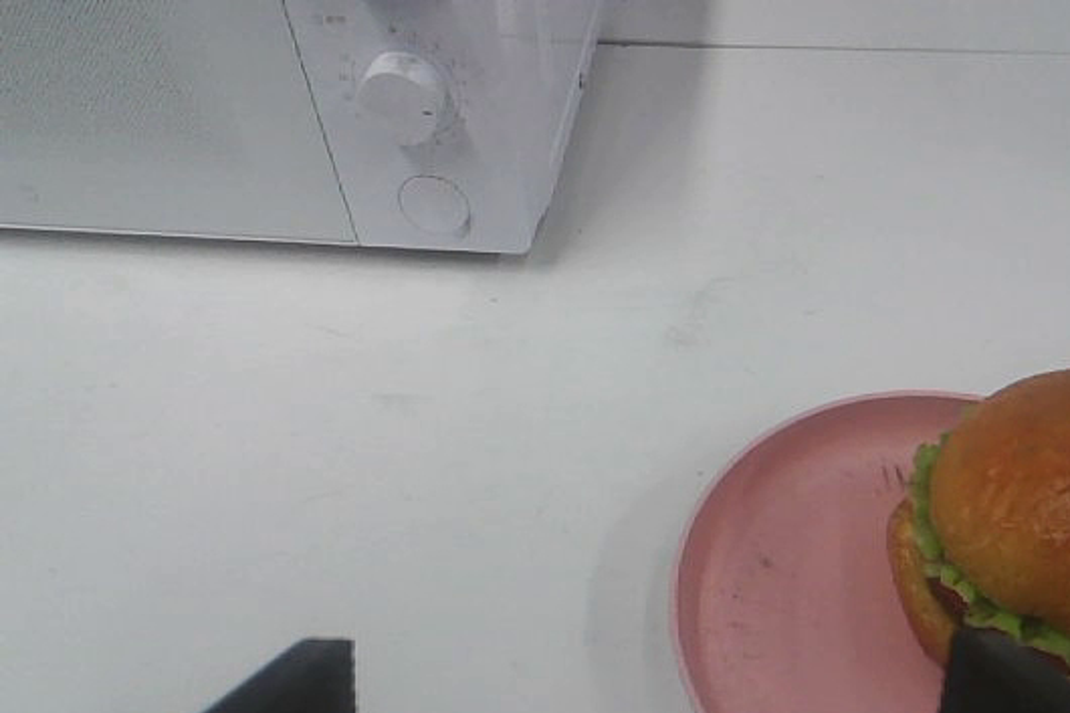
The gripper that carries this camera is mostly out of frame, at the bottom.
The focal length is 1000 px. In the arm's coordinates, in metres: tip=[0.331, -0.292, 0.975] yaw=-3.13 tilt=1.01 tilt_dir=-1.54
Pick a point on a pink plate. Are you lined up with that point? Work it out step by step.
Pink plate: at (808, 649)
Where the gripper would land if lowered vertically: below the image
Error right in the image ≈ 0.061 m
Error up in the image ≈ 0.122 m
Image right, in the arm's axes = (cos(yaw), sin(yaw)) = (cos(-3.13), sin(-3.13)) = (-1.000, -0.012)
Image up, in the arm's axes = (-sin(yaw), cos(yaw)) = (0.012, -1.000)
Move = error right * image right + error up * image up = 0.061 * (-1.000, -0.012) + 0.122 * (0.012, -1.000) = (-0.060, -0.123) m
Goal = tip + move = (0.331, -0.292) + (-0.060, -0.123) = (0.271, -0.415) m
Length of the move = sqrt((-0.060)^2 + (-0.123)^2) = 0.137 m
Lined up (within 0.02 m)? 0.137 >= 0.02, so no
